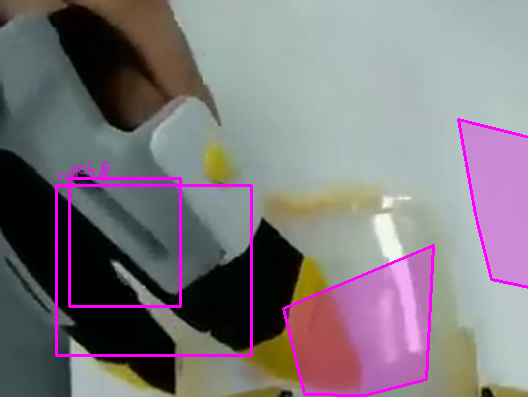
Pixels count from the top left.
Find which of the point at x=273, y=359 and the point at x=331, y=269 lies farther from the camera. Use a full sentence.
Of the point at x=273, y=359 and the point at x=331, y=269, the more remote from the camera is the point at x=331, y=269.
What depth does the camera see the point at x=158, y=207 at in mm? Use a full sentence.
The point at x=158, y=207 appears at a camera distance of 65 mm.
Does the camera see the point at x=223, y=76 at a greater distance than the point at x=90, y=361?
yes
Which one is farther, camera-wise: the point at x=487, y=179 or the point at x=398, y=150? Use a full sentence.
Between the point at x=398, y=150 and the point at x=487, y=179, the one that lies farther from the camera is the point at x=398, y=150.
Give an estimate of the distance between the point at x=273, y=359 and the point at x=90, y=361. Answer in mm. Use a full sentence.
Measured in 3D, the distance from the point at x=273, y=359 to the point at x=90, y=361 is 232 mm.
